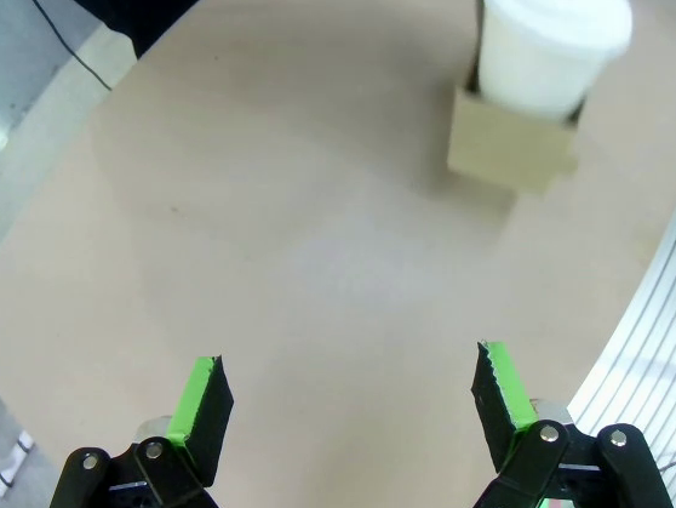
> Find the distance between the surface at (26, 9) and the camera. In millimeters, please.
1549
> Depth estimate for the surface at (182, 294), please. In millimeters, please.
414
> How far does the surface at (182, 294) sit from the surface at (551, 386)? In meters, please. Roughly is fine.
0.38
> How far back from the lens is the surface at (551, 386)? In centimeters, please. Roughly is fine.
39
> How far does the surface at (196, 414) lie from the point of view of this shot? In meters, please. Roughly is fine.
0.11
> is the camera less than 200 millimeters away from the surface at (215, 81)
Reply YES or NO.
NO.
